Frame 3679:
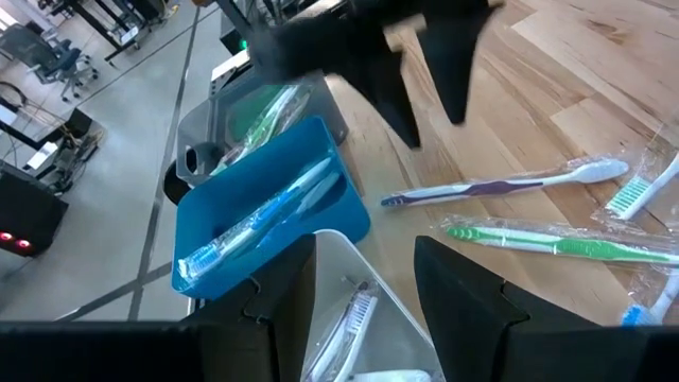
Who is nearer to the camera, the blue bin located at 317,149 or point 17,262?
blue bin located at 317,149
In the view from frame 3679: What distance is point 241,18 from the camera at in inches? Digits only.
59.3
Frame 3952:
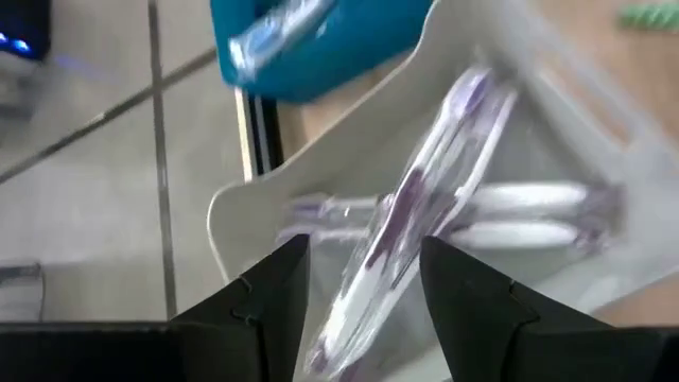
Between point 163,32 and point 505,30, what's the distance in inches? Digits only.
83.2
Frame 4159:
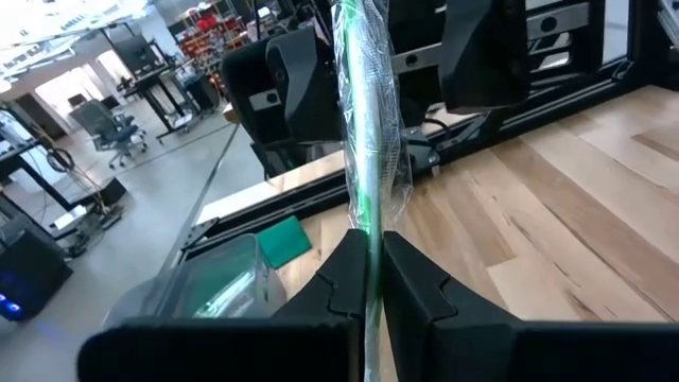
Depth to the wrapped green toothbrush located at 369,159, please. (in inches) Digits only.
4.2
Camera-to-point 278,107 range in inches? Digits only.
8.4
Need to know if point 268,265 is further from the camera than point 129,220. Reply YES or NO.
NO.
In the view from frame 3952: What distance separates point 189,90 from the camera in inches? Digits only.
64.9
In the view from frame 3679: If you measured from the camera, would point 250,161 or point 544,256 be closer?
point 544,256
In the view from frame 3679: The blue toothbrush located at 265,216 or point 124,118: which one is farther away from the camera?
point 124,118
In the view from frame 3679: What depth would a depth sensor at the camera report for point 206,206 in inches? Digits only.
15.4
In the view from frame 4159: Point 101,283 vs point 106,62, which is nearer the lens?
point 101,283
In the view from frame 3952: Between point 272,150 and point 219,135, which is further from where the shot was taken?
point 219,135
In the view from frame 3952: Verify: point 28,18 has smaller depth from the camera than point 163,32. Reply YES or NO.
NO.
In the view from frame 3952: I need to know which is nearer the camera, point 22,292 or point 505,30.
point 505,30
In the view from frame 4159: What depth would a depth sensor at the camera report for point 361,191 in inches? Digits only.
4.2
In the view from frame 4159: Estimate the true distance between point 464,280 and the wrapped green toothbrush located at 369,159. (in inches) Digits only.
11.0
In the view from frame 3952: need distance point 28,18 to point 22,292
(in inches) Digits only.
75.0
